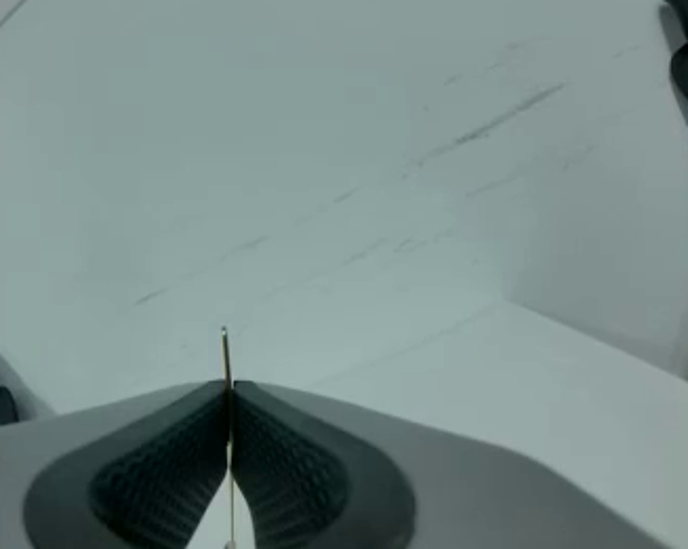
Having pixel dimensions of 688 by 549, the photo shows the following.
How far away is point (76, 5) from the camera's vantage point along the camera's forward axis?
1.557ft

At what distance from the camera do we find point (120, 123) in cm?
54.4

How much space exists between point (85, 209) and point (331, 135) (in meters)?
0.595

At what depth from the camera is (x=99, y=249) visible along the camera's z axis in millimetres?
584

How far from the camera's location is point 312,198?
1.942ft

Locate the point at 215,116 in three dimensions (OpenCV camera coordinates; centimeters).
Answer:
(-24.7, -32.3, 55.7)

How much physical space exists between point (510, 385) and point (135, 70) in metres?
0.983

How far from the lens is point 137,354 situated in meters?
0.624

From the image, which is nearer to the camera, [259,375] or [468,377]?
[468,377]

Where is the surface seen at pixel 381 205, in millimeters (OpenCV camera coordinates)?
(73, -127, 600)

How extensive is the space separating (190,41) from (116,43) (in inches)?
8.51

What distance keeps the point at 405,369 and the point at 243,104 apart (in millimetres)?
608

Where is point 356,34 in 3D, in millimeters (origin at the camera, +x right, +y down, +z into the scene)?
(54, -473, 548)

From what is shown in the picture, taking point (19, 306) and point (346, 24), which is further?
point (19, 306)

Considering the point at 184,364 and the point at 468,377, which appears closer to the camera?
the point at 468,377

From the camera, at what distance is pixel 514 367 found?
0.526 m

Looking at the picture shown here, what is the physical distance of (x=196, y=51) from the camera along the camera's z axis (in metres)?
0.531

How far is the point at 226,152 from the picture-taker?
56.9 cm

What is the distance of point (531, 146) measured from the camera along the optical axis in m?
0.598

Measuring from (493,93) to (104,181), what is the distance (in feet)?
2.828

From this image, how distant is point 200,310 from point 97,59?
685 mm
